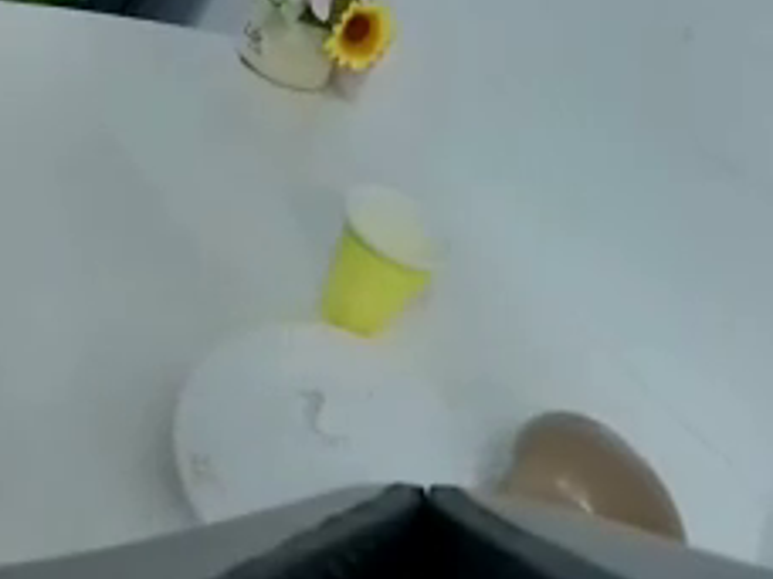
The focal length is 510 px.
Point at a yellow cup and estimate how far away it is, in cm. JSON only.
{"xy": [381, 265], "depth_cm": 28.3}
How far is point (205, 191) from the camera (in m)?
0.359
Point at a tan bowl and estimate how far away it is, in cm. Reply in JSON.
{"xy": [564, 455], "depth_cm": 28.6}
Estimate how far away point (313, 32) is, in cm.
55.9
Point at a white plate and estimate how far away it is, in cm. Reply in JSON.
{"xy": [306, 408], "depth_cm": 25.7}
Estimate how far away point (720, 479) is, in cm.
38.0
